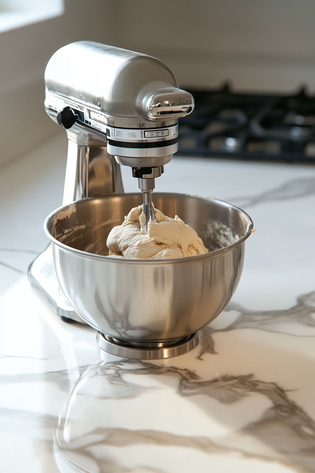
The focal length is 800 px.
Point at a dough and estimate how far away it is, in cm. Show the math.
Pixel: (155, 238)
Endpoints: (108, 235), (201, 241)
Span in pixels = sqrt((201 - 108)^2 + (241 - 235)^2) = 93 px
True span ≈ 11.3 cm
Depth = focal length * true span / span in pixels = 800 * 11.3 / 93 = 97.2 cm
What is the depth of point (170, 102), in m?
0.815
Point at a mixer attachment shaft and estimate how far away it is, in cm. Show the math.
Pixel: (147, 190)
Endpoints: (147, 167), (147, 232)
Span in pixels = 232 - 167 = 65 px
True span ≈ 7.3 cm
Depth = focal length * true span / span in pixels = 800 * 7.3 / 65 = 89.8 cm
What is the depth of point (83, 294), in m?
0.880
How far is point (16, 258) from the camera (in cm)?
118.7
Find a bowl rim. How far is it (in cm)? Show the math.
Pixel: (147, 260)
Endpoints: (45, 233), (251, 232)
Span in pixels = sqrt((251 - 45)^2 + (233 - 232)^2) = 206 px
True span ≈ 22.0 cm
Depth = focal length * true span / span in pixels = 800 * 22.0 / 206 = 85.4 cm
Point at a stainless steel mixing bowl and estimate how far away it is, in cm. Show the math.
Pixel: (148, 280)
Endpoints: (56, 266), (241, 269)
Span in pixels = sqrt((241 - 56)^2 + (269 - 266)^2) = 185 px
True span ≈ 20.5 cm
Depth = focal length * true span / span in pixels = 800 * 20.5 / 185 = 88.6 cm
